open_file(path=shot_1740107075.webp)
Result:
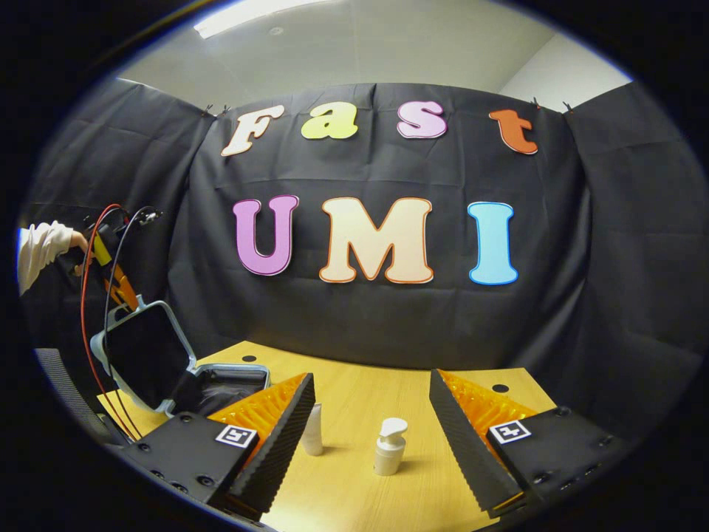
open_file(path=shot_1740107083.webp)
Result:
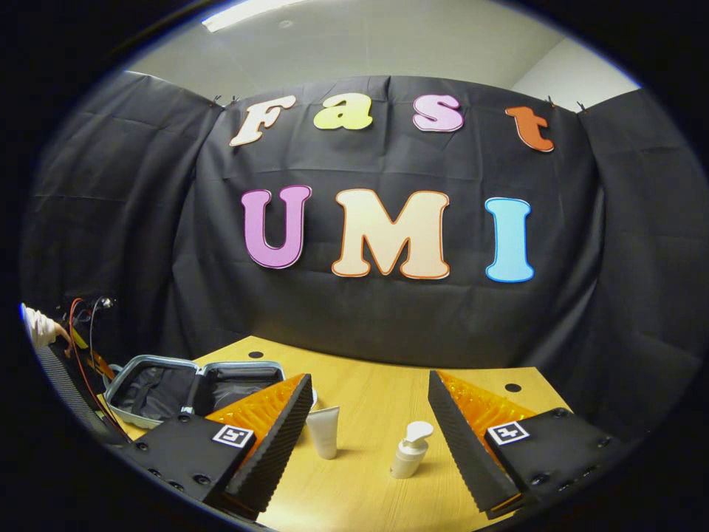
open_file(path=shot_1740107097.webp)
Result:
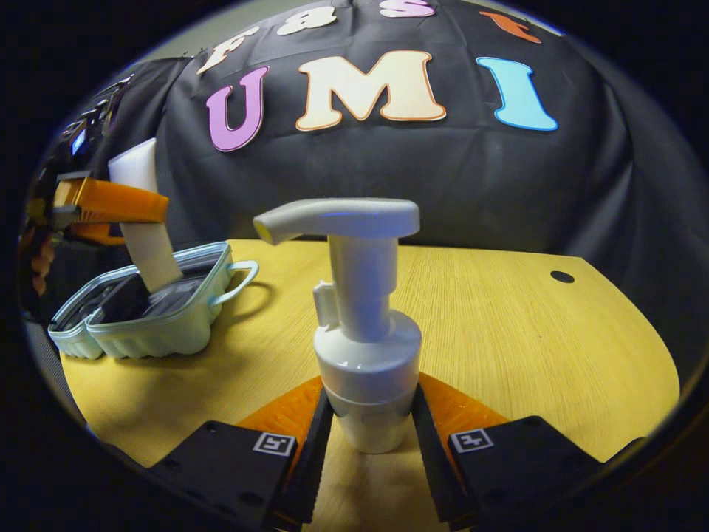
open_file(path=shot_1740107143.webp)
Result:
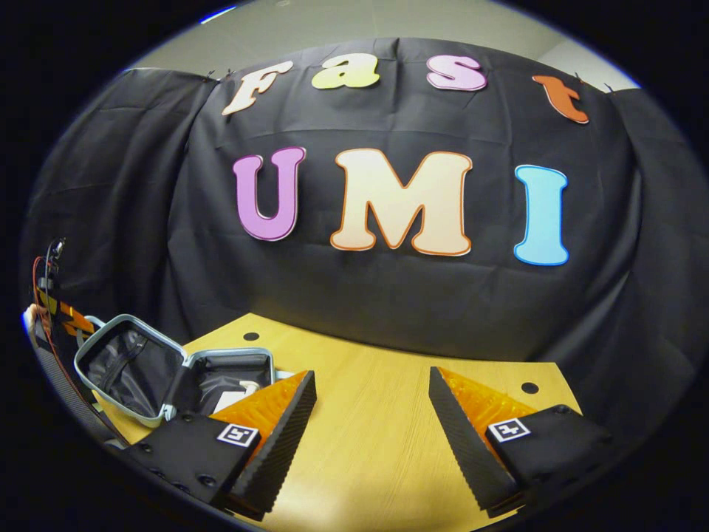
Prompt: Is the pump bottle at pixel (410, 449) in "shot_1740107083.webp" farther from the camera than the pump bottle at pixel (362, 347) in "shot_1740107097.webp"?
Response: Yes

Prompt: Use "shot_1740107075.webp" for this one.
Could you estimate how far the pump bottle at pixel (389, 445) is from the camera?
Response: 9.9 inches

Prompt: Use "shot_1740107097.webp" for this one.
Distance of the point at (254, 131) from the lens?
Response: 20.7 inches

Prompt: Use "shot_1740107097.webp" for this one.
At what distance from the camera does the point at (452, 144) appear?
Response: 17.0 inches

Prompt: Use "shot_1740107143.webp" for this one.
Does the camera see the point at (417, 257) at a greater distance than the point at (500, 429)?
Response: Yes

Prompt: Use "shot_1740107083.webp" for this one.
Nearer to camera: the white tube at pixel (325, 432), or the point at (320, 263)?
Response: The white tube at pixel (325, 432)

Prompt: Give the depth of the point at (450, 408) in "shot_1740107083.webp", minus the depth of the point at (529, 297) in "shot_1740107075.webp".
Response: -21.6 inches

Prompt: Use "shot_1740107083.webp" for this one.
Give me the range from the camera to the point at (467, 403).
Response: 3.6 inches

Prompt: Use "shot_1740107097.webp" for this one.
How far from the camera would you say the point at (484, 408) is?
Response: 3.1 inches

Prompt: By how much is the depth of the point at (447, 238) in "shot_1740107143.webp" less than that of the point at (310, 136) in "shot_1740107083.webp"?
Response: 11.0 inches

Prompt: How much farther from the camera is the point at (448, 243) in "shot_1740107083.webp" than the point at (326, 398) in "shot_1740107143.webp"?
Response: 9.1 inches

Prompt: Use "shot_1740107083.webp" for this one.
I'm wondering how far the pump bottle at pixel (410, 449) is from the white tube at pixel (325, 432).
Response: 5.7 inches

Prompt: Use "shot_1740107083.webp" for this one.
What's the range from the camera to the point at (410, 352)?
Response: 28.6 inches

